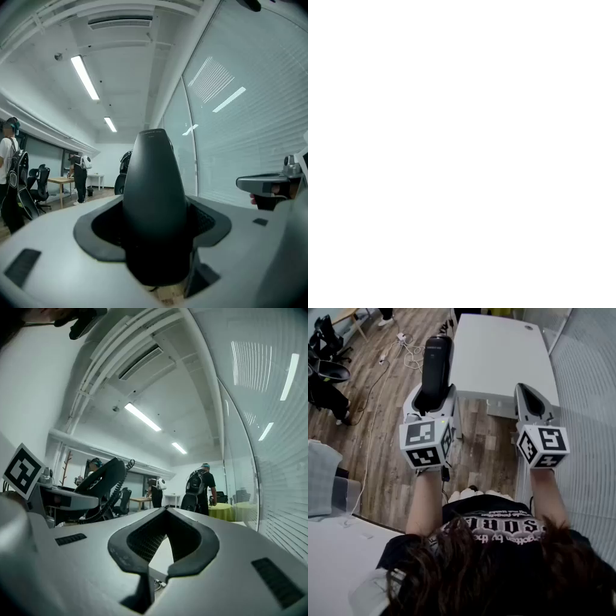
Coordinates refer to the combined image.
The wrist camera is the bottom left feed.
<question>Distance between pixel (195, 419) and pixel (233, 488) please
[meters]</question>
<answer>2.67 meters</answer>
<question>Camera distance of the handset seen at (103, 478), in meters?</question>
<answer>0.21 meters</answer>
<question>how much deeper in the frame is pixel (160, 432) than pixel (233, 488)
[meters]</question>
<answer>2.46 meters</answer>
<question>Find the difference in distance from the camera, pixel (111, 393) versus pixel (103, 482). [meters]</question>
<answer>1.83 meters</answer>
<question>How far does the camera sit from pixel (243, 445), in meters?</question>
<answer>0.62 meters</answer>
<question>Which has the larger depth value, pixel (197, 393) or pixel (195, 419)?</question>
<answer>pixel (195, 419)</answer>
